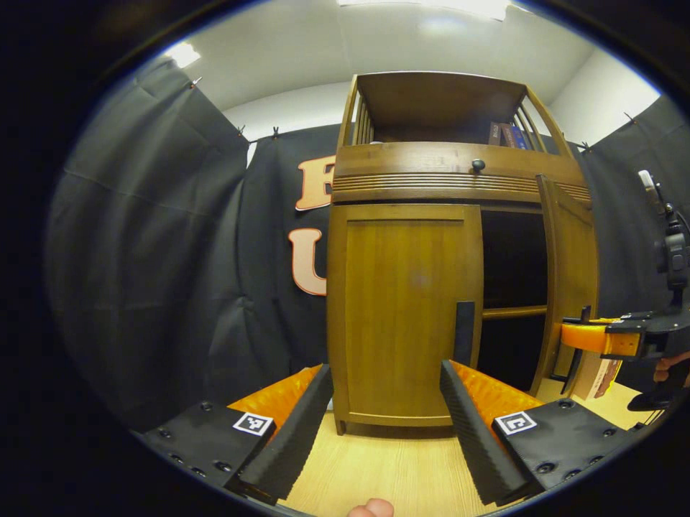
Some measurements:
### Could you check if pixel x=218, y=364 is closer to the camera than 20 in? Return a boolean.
False

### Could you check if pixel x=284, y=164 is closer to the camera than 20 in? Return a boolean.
False

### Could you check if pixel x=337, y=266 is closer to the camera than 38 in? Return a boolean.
True

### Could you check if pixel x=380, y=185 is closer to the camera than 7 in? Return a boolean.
False

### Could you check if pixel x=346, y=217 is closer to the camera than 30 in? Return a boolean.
True

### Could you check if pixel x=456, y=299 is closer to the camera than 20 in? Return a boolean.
True

